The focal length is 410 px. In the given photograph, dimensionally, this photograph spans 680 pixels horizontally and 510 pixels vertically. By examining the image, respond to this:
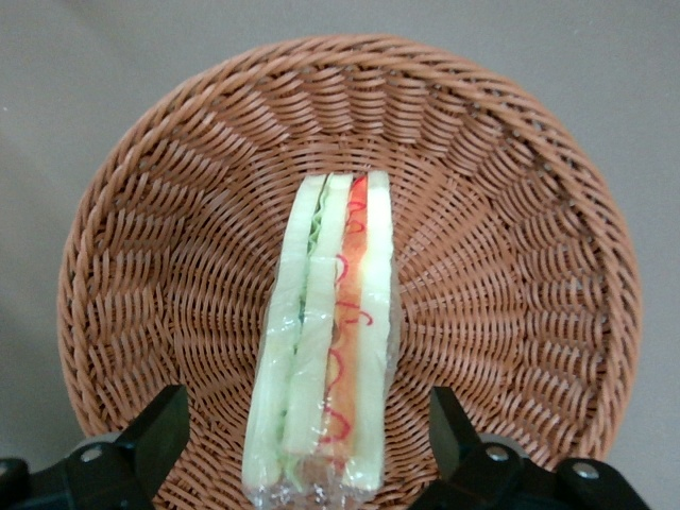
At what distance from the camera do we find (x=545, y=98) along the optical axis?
24.2 cm

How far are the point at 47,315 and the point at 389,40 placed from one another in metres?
0.267

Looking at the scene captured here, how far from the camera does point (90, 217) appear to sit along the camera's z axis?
0.203 metres

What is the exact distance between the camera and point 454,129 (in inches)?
8.32

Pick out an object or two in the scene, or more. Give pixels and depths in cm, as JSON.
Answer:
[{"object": "basket", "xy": [510, 211], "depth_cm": 23.1}, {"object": "sandwich", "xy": [330, 350], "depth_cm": 15.6}]

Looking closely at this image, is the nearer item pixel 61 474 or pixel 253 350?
pixel 61 474

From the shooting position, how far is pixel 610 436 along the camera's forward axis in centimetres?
20.7

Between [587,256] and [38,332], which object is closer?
[587,256]

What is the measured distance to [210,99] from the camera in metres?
0.194

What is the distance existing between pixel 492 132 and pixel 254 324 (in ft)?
0.550

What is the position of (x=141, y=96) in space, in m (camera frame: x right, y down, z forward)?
(-0.122, -0.099, 0.248)

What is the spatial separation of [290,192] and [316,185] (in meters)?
0.030

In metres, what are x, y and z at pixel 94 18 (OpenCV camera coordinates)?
(-0.147, -0.143, 0.243)

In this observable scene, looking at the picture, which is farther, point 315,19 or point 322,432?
point 315,19

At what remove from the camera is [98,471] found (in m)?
0.098

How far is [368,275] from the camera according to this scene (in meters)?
0.176

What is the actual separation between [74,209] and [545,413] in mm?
307

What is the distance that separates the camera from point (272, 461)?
135 mm
